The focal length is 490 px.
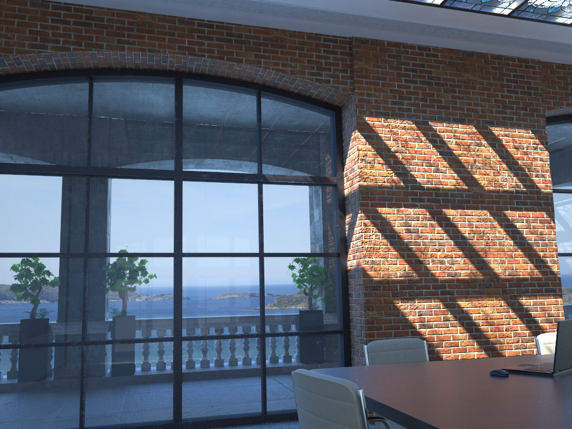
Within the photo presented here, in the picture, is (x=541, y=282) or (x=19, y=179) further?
(x=541, y=282)

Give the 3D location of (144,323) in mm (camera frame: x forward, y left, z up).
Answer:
(4837, 1378, -874)

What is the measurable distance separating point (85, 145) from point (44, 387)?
2.33m

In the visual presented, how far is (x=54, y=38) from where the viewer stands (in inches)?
178

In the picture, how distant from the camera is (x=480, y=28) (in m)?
5.21

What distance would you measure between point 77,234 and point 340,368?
3.07 meters

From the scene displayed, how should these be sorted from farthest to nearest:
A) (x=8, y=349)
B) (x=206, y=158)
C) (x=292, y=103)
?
1. (x=292, y=103)
2. (x=206, y=158)
3. (x=8, y=349)

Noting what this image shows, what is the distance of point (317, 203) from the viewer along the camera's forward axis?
5.47 metres

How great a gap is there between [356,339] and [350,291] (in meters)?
0.51

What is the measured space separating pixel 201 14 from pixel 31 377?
12.4 feet

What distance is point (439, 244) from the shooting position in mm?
5260

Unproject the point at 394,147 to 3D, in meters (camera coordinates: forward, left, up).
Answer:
(5.27, -1.15, 0.93)

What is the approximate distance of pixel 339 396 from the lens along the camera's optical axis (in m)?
1.90

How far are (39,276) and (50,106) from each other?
1.67 metres

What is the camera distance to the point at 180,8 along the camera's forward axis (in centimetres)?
473

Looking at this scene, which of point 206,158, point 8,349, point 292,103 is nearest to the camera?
point 8,349

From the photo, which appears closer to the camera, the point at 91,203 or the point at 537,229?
the point at 91,203

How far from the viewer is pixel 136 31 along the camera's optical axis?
4.73m

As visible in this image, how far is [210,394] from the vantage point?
4.91 metres

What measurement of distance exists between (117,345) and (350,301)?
2396 millimetres

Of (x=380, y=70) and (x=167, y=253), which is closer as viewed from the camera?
(x=167, y=253)

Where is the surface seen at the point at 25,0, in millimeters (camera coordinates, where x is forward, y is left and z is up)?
(4498, 2363, 2126)

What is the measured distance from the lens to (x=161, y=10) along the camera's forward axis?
475cm
